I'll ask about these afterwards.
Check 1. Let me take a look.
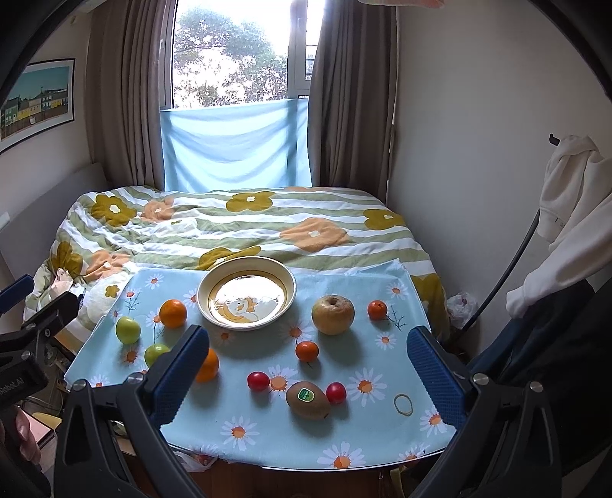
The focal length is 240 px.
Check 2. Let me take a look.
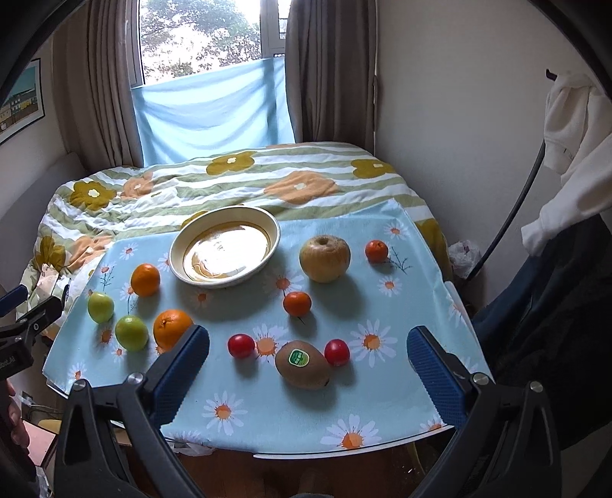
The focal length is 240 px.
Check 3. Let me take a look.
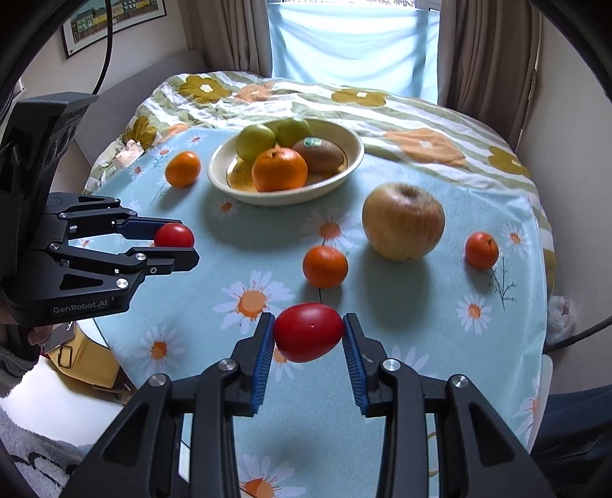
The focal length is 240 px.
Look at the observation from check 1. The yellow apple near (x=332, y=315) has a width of 7.2cm.
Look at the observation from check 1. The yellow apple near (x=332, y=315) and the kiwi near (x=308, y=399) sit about 13.9cm from each other.
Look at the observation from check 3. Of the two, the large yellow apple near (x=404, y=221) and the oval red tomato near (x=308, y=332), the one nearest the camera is the oval red tomato.
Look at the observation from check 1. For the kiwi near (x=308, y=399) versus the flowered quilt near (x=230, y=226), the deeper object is the flowered quilt.
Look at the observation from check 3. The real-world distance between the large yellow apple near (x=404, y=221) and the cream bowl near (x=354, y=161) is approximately 12.2cm.
